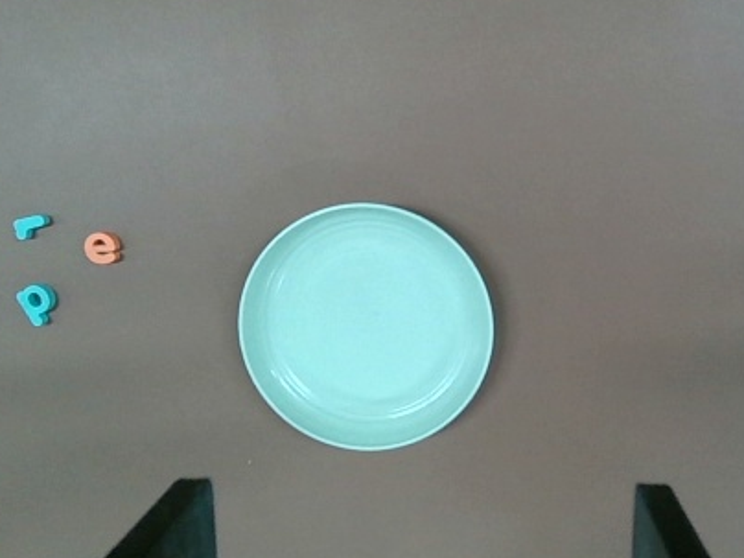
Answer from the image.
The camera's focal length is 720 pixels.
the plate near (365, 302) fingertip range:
416 mm
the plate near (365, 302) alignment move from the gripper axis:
75 mm left; 38 mm down
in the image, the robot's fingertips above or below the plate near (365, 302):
below
